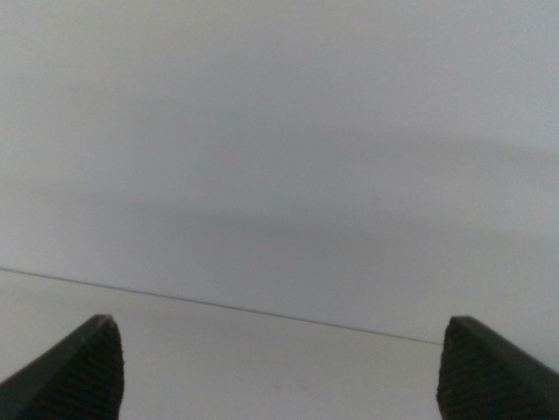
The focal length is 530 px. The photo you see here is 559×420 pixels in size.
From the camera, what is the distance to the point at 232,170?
1.743ft

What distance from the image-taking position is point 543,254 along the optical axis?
54.8cm

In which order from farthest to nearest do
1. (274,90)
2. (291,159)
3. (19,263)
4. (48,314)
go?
(19,263)
(48,314)
(291,159)
(274,90)

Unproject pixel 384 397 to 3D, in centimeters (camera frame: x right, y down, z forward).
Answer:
(11.8, 21.0, 59.9)

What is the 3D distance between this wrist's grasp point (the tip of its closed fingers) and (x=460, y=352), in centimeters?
3.7

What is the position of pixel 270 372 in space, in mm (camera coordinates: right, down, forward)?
(-10, 186, 604)

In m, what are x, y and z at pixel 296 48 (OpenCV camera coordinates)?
(0.014, -0.136, 0.447)

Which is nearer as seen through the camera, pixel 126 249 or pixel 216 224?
pixel 216 224

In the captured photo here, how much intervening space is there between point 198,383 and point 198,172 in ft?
0.776

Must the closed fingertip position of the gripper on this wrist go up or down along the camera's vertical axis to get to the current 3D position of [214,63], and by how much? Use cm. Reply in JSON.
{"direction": "up", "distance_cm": 16.0}

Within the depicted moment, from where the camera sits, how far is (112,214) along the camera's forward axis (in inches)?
23.26

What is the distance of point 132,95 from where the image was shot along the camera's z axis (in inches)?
19.09

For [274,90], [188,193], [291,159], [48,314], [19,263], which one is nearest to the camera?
[274,90]

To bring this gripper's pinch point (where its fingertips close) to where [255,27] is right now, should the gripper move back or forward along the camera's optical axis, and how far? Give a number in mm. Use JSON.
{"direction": "forward", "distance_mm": 318}

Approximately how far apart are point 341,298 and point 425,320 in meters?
0.103

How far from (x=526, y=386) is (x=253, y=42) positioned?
1.317 ft

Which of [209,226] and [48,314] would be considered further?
[48,314]

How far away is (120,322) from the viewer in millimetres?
630

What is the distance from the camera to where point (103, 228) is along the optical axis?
61.0 centimetres

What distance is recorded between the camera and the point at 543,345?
2.090 ft

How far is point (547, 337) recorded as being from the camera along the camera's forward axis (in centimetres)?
62.6

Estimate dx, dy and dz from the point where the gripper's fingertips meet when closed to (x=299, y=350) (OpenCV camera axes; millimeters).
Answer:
(23, 136, 510)

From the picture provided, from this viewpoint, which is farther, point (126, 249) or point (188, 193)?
point (126, 249)

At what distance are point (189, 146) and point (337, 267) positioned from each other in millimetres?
218

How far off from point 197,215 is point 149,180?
65 millimetres

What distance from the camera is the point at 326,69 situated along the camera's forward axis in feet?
1.497

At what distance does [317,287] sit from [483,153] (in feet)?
0.801
